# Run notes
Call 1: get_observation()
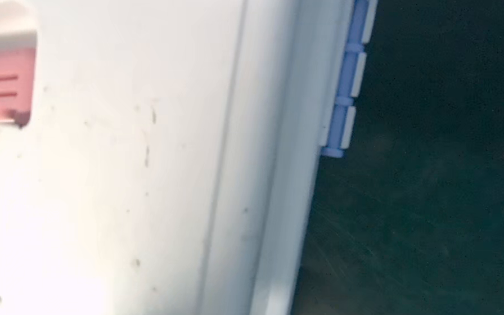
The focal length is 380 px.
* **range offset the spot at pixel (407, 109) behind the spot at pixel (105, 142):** 116 mm.
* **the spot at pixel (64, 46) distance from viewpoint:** 81 mm.
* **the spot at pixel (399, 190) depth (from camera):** 197 mm.
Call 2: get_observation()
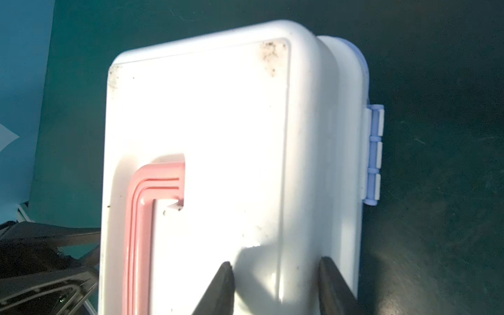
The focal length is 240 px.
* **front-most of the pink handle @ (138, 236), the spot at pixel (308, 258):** The spot at pixel (308, 258).
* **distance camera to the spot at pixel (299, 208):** 82 mm.
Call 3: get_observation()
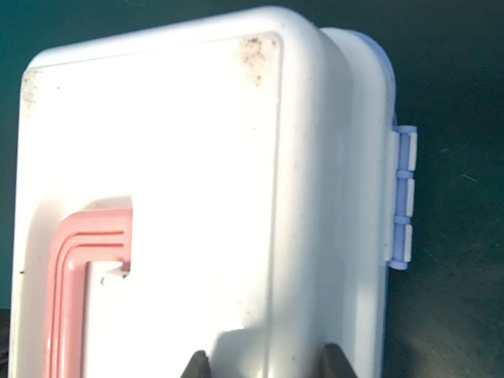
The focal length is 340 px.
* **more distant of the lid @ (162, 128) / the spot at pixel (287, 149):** The lid @ (162, 128).
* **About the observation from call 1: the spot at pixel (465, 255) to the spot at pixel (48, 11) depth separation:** 111 mm.
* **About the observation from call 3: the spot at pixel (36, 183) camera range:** 140 mm.
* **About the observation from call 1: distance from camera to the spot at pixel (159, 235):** 77 mm.
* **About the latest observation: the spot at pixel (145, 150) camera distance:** 108 mm.
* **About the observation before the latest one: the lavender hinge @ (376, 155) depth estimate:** 114 mm.
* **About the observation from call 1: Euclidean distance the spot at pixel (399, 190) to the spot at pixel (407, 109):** 34 mm.
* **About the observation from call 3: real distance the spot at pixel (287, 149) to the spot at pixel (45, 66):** 114 mm.
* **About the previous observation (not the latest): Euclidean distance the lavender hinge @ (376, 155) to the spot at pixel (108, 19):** 449 mm.
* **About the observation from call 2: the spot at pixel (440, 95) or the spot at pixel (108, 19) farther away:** The spot at pixel (108, 19).
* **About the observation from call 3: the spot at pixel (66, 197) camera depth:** 132 mm.
